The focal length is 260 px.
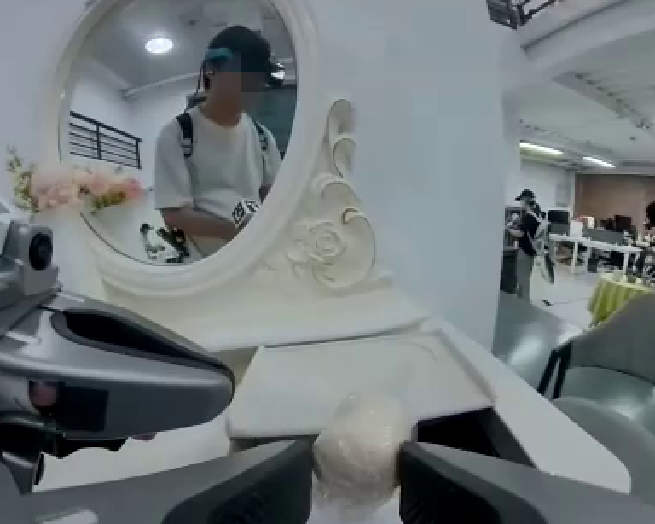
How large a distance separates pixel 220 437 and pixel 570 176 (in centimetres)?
593.1

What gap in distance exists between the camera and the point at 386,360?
0.270 m

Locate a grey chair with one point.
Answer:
[647,376]

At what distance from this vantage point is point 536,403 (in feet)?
0.737

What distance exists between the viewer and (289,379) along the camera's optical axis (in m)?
0.256

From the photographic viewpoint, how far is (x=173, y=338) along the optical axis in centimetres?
13.0

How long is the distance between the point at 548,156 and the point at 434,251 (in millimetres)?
5013

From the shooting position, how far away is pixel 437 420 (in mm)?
181

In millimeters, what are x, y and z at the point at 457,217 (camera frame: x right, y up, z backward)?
(261, 97, -489)

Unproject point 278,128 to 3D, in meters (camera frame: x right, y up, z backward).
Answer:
(-0.086, 0.232, -0.441)

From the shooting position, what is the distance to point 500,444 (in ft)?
0.515

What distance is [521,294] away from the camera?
9.547ft

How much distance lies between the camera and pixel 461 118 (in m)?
0.459

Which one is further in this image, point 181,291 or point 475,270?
point 475,270

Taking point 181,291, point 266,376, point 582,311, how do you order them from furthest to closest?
1. point 582,311
2. point 181,291
3. point 266,376

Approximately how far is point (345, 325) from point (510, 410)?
0.748ft

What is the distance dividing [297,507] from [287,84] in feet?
1.776

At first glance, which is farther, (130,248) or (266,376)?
(130,248)
